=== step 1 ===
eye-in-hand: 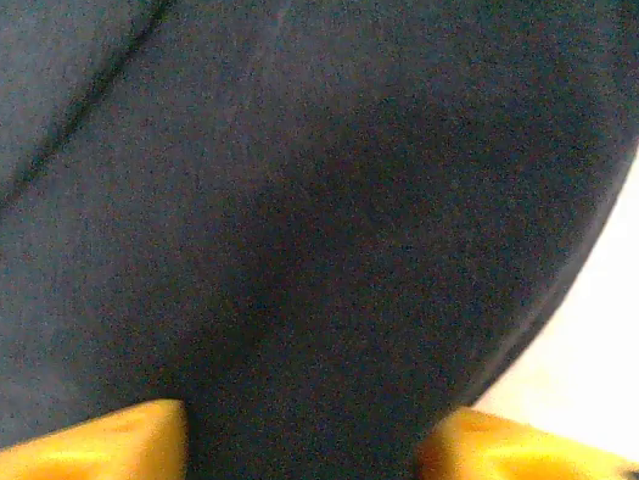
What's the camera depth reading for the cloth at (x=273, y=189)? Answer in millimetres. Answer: 85mm.
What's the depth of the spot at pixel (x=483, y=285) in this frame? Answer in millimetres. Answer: 75mm.
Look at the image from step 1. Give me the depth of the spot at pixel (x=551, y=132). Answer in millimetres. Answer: 77mm.
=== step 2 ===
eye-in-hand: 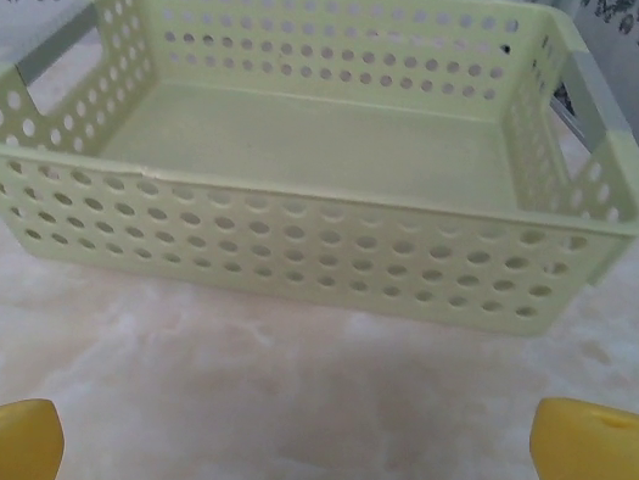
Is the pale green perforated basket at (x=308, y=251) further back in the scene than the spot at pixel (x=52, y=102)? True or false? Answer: False.
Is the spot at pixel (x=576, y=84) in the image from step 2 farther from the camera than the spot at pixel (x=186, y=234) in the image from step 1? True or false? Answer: True.
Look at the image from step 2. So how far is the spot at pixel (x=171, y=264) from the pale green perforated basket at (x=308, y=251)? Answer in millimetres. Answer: 73mm.
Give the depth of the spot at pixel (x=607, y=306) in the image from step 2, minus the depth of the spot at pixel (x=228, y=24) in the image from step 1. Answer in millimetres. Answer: 165mm.
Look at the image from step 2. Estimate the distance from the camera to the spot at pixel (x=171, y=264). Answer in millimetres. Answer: 231mm.
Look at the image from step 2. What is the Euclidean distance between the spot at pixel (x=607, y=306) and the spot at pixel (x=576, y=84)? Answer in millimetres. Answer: 114mm.
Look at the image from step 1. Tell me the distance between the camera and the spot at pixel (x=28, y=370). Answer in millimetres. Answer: 92mm.
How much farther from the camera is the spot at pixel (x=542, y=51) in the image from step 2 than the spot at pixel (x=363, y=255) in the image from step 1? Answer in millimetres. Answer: 219mm.
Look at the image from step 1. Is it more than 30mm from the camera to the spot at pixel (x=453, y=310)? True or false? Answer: True.
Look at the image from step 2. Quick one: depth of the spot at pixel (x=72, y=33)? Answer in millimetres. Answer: 267mm.
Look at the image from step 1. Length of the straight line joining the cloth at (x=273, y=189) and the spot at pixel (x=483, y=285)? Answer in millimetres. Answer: 39mm.
